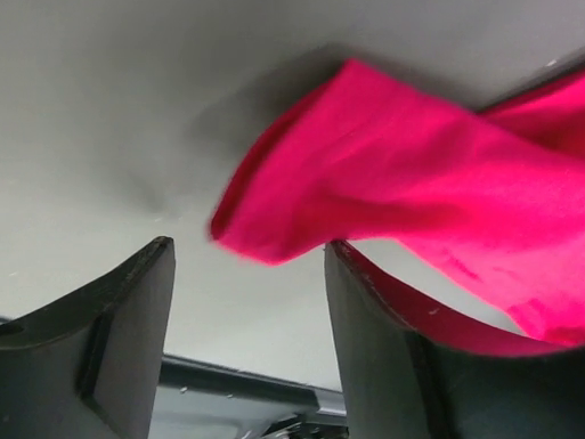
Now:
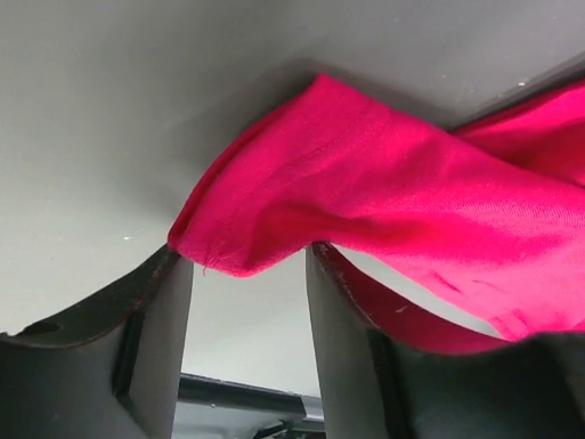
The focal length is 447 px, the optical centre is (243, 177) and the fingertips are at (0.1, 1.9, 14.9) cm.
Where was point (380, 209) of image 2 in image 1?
[409, 193]
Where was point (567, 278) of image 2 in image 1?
out of view
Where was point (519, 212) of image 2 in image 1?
[545, 194]
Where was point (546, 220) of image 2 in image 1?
[572, 202]
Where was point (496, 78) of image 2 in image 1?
[524, 57]
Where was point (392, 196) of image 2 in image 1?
[421, 181]
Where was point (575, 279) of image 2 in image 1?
out of view
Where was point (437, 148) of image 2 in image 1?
[464, 131]
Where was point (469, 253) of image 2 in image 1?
[492, 238]
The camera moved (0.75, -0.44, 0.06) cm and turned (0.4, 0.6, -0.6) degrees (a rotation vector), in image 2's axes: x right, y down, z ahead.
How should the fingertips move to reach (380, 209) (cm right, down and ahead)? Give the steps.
Match in image 1: (409, 193)
Lens distortion: small
With the camera's turn undone = (409, 193) rotated by (-0.4, -0.6, 0.6) degrees = (404, 198)
Disparity in x = 404 - 380 = 24 px
Pixels from centre = 404 - 243 = 161 px
Depth = (focal length * move right - pixels from centre * move ahead) / disparity = (447 * 0.75 - 161 * 0.06) / 24 = (335.25 - 9.66) / 24 = 325.59 / 24 = 13.6 cm
Right of the camera = (x - centre x) * depth / focal length = (380 - 243) * 13.6 / 447 = 4.2 cm
Down from the camera = (y - centre y) * depth / focal length = (209 - 177) * 13.6 / 447 = 1.0 cm
From the fingertips = (right, down, depth) - fingertips = (4.2, 1.0, 13.6) - (0.1, 1.9, 14.9) = (4.1, -0.9, -1.3) cm
Between the fingers? maybe
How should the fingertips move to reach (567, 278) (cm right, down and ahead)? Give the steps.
Match in image 1: out of view, so can't triangulate
Estimated depth ≈ 21.3 cm
Right of the camera ≈ 15.7 cm
Down from the camera ≈ 4.9 cm
From the fingertips = (right, down, depth) - fingertips = (15.7, 4.9, 21.3) - (0.1, 1.9, 14.9) = (15.6, 3.0, 6.4) cm
Between the fingers? no
